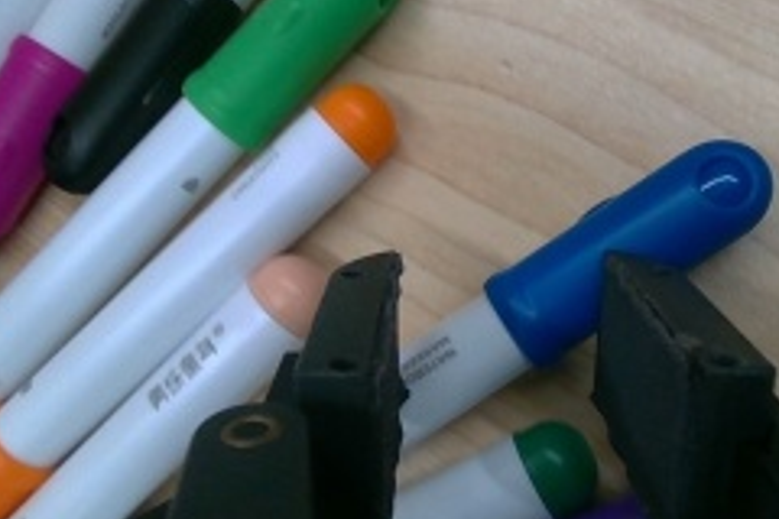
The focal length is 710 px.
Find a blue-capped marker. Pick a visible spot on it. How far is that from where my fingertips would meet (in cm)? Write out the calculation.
Where the fingertips would meet: at (496, 300), depth: about 11.2 cm
Blue-capped marker: at (696, 202), depth: about 10.7 cm
Ahead = object depth - fingertip depth = 10.7 - 11.2 = -0.5 cm
Right of the fingertips: about 3.0 cm
Down from the fingertips: about -1.5 cm
Distance = sqrt(ahead^2 + right^2 + down^2) = sqrt((-0.5)^2 + 3.0^2 + (-1.5)^2) = 3.4 cm
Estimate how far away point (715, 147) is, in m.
0.111
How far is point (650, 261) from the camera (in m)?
0.095
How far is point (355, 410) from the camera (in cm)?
7.0
